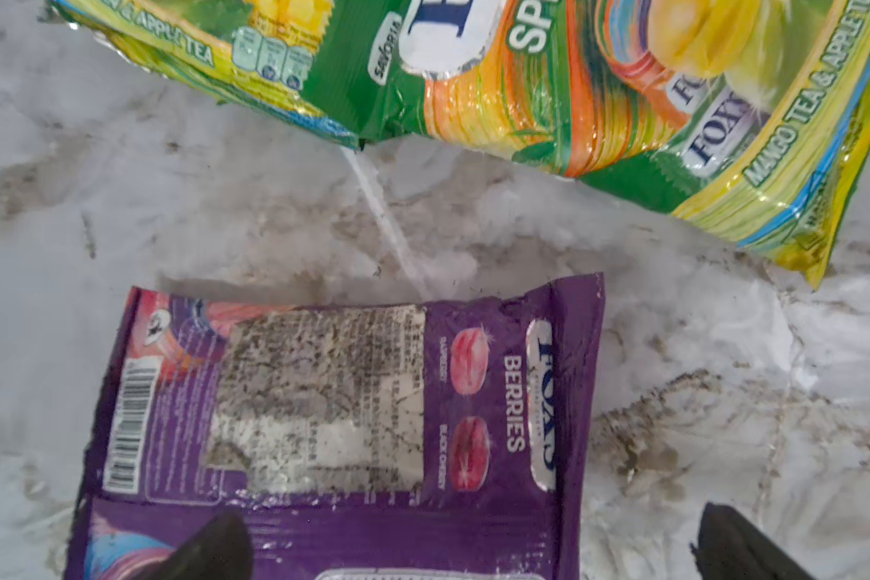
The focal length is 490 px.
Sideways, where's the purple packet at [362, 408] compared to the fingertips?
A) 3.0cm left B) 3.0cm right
A
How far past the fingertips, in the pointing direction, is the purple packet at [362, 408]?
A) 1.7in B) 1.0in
A
